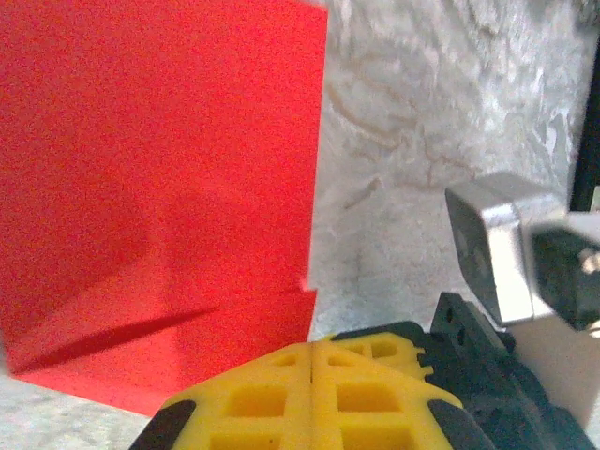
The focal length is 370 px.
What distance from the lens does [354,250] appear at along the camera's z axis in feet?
0.550

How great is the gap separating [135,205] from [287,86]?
0.203 feet

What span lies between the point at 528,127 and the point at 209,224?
10.13 inches

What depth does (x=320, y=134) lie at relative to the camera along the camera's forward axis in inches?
5.41

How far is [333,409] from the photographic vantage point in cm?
6.2

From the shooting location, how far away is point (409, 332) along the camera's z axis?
0.497 feet

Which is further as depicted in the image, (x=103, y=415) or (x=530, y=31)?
(x=530, y=31)

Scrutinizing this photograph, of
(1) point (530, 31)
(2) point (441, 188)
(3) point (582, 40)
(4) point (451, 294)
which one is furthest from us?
(3) point (582, 40)

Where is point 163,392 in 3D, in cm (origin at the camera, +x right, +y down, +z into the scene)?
(-4.6, 5.4, 11.9)

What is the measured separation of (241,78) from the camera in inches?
4.36

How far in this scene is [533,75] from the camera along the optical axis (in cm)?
25.2

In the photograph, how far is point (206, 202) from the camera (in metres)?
0.113

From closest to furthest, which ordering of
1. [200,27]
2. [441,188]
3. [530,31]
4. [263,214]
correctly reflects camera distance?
[200,27] < [263,214] < [441,188] < [530,31]

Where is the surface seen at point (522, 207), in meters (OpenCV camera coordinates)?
(0.062, -0.005, 0.104)

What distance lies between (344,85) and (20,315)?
12.4 centimetres

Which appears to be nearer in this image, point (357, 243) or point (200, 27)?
point (200, 27)

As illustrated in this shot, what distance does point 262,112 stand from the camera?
119mm

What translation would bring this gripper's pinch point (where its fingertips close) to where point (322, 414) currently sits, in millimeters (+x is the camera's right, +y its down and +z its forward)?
(2, -4, -33)

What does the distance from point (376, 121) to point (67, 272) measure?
0.125 metres

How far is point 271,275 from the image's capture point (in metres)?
0.137

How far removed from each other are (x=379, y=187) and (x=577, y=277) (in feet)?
0.292

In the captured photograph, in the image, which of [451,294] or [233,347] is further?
[451,294]

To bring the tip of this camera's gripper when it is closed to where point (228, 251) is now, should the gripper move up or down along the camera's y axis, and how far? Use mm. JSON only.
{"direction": "up", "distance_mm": 26}

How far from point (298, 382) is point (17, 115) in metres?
0.082

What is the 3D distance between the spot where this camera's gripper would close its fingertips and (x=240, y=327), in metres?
0.047

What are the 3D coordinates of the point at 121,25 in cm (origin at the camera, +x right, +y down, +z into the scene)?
(-4.4, -4.8, 8.7)

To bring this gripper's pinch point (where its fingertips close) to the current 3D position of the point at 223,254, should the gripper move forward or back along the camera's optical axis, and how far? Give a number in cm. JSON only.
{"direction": "forward", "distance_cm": 2.8}
